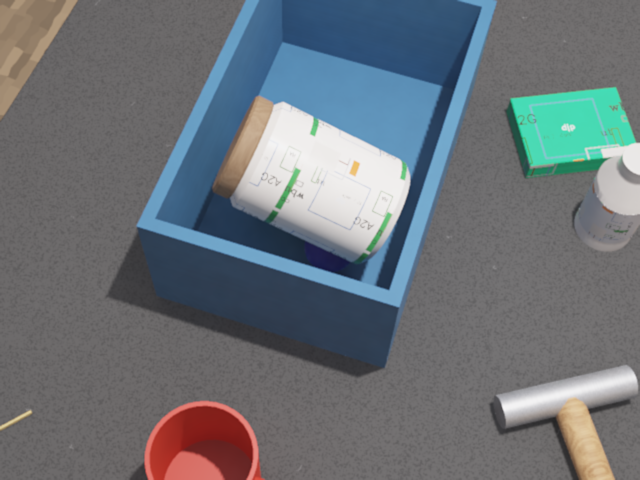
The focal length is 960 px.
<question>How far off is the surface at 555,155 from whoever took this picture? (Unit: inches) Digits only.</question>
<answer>33.9</answer>
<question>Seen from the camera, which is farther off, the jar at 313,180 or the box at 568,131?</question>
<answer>box</answer>
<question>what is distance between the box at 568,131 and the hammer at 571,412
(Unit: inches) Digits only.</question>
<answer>10.5</answer>
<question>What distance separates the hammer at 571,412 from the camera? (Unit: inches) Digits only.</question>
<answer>29.3</answer>
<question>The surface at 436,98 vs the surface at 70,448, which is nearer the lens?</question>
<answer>surface at 70,448</answer>
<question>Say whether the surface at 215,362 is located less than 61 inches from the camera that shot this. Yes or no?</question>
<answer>Yes.</answer>
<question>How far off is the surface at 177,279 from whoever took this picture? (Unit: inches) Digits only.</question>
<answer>30.1</answer>
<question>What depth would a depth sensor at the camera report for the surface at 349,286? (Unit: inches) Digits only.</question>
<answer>27.0</answer>
